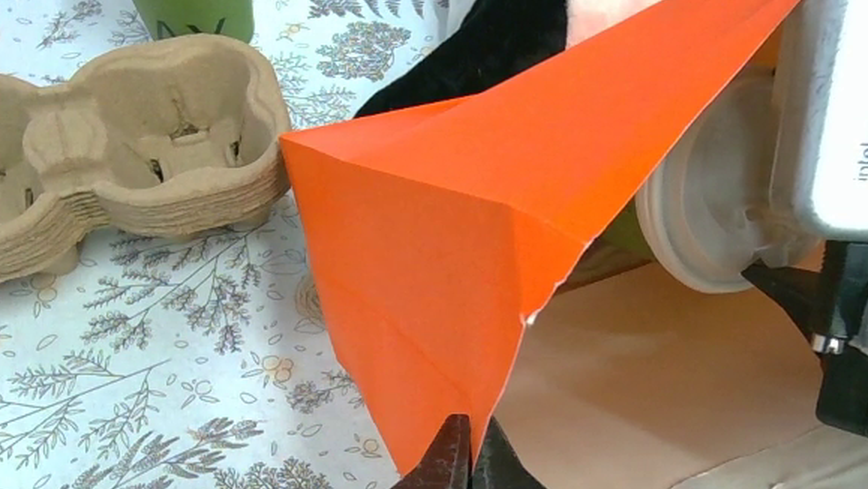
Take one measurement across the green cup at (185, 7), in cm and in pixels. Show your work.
Real size ≈ 6.7 cm
Opposite edges: (137, 7), (252, 7)
Size in pixels = 252 - 137 = 115 px
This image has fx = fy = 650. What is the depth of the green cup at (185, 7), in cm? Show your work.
Depth = focal length · real size / size in pixels = 650 · 6.7 / 115 = 37.9 cm
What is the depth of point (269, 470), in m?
0.329
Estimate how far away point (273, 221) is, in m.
0.390
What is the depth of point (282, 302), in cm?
36.9
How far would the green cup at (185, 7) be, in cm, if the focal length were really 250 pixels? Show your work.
Depth = focal length · real size / size in pixels = 250 · 6.7 / 115 = 14.6 cm
